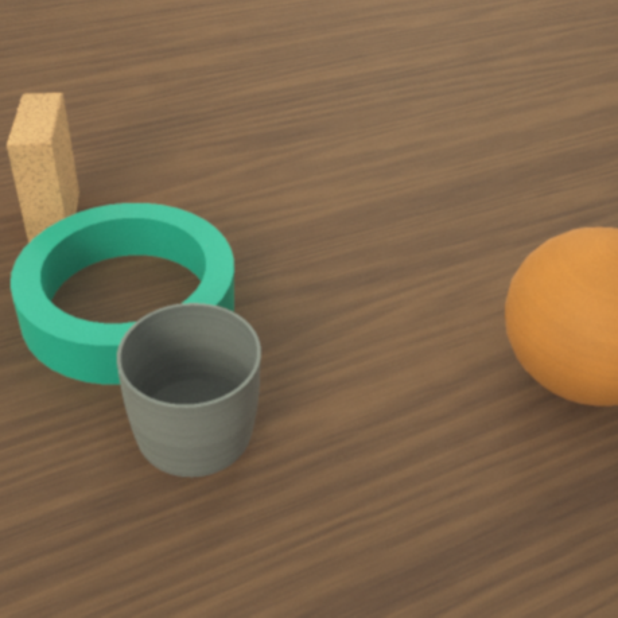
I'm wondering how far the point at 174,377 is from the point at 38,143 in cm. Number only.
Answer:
13.1
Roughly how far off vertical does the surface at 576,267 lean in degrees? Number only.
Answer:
56
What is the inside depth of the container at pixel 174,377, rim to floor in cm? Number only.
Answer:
4.1
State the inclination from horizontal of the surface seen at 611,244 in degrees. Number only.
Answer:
8
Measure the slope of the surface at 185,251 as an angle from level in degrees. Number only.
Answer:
90
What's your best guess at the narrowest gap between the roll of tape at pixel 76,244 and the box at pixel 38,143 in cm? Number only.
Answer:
0.5
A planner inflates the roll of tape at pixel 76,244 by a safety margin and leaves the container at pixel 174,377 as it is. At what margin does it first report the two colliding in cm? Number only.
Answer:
0.5
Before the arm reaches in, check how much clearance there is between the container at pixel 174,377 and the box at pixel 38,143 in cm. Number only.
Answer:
11.1
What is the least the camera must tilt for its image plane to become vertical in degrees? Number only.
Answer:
43
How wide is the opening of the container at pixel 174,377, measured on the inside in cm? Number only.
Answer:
5.1
